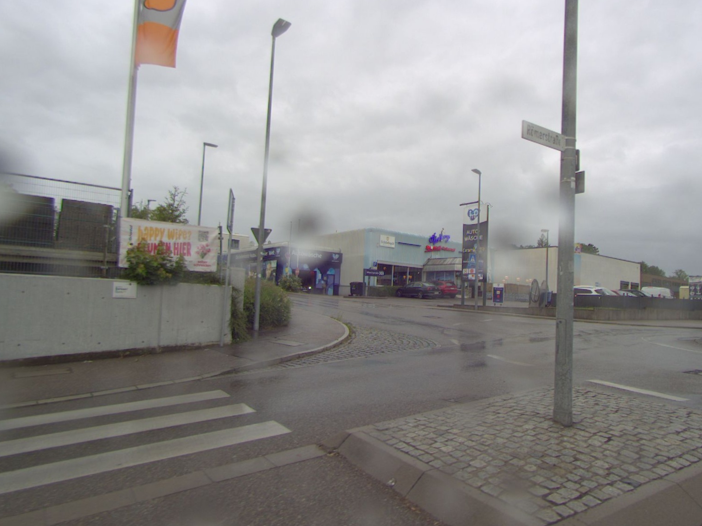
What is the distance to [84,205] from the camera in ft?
31.8

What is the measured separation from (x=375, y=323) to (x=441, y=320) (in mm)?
3661

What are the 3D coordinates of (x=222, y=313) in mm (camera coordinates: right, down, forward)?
(-2848, 1096, 10278)

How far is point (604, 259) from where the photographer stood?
60.3m

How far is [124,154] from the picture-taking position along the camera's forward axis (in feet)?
32.1

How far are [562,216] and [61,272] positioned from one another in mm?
9249

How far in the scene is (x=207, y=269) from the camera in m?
10.5

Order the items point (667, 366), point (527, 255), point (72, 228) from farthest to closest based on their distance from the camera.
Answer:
point (527, 255) > point (72, 228) > point (667, 366)

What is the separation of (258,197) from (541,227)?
23469 mm

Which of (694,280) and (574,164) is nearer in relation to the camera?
(574,164)

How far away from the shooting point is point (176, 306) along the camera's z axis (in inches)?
385

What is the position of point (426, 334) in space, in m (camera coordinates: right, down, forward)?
(2.17, 1.96, 12.92)

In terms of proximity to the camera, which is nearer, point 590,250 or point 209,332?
point 209,332

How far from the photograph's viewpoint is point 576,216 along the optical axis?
13.3 ft

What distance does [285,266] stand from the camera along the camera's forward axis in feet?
120

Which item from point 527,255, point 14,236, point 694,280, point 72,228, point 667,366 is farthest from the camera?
point 527,255

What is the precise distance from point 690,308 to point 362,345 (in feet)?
122

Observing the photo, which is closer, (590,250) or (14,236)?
(14,236)

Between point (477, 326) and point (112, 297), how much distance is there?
448 inches

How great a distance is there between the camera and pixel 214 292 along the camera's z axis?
1027 centimetres

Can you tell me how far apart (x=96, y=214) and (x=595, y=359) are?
34.9ft

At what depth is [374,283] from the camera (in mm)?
41989

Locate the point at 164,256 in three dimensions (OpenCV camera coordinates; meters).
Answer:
(-3.97, -0.14, 9.92)
